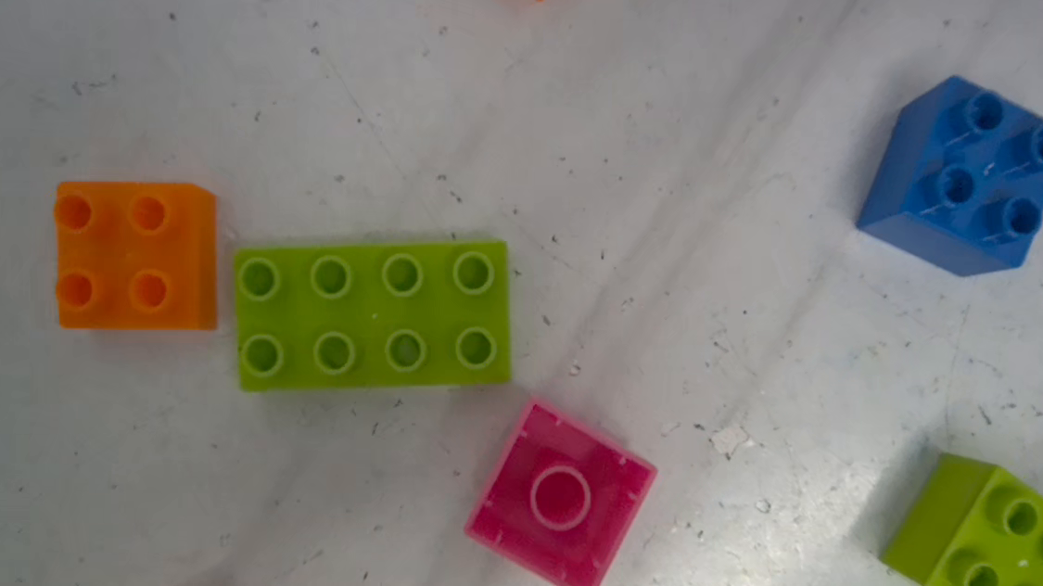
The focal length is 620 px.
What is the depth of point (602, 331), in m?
0.15
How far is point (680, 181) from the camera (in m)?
0.15
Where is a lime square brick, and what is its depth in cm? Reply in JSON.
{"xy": [989, 542], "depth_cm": 14.1}
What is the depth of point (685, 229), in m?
0.15
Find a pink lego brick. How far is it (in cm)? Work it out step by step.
Position in the image: (569, 485)
Opposite edges: (499, 466), (624, 535)
Apparent span = √((624 - 499)² + (535 - 466)²) = 143 px
Real span ≈ 3.0 cm
Distance from the camera = focal length · real span / apparent span = 620 · 3.0 / 143 = 13.0 cm
